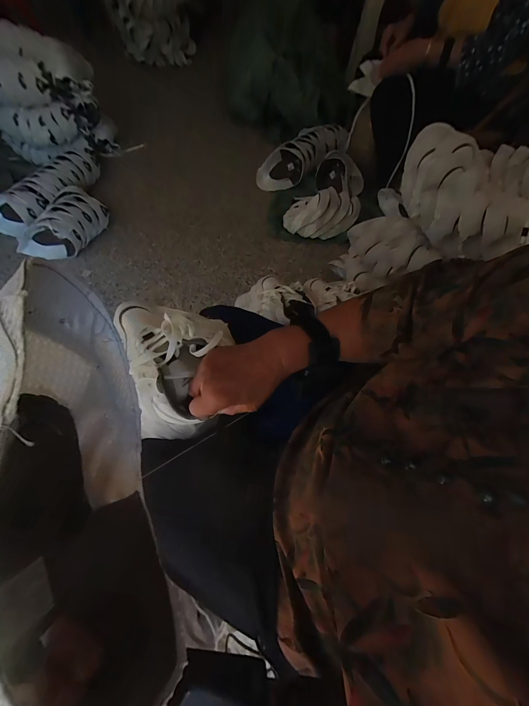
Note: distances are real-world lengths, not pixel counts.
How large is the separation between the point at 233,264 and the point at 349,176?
2.079 ft

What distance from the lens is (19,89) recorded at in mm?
1081

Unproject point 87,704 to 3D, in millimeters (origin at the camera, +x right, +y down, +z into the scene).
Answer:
(-81, 161, 131)

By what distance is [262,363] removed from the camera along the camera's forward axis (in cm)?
31.0

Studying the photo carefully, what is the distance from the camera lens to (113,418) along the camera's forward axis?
201 millimetres

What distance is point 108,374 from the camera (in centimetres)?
19.1

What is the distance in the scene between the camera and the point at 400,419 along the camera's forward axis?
0.237 metres

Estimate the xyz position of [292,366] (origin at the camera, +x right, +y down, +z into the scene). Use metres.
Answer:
(0.032, 0.016, 0.322)

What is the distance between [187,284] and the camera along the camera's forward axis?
104.7cm

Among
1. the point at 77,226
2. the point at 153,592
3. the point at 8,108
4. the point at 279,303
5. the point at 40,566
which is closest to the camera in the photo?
the point at 40,566

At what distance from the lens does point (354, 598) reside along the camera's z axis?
0.185m

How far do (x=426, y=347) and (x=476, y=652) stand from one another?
19.8 centimetres

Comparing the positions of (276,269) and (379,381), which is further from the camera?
(276,269)

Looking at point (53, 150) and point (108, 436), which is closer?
point (108, 436)

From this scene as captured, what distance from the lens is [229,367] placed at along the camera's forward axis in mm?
306

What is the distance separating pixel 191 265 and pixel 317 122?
150.3 cm

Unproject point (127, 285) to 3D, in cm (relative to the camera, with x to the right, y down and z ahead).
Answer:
(-50.3, -24.7, 104.7)

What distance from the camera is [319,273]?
1123 millimetres

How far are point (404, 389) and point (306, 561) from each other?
0.666ft

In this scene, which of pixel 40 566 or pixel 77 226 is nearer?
pixel 40 566

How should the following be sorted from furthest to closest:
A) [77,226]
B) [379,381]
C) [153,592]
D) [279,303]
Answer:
[77,226] → [279,303] → [379,381] → [153,592]

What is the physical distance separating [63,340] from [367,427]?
0.788ft

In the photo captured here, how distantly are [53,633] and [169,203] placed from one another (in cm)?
138.5
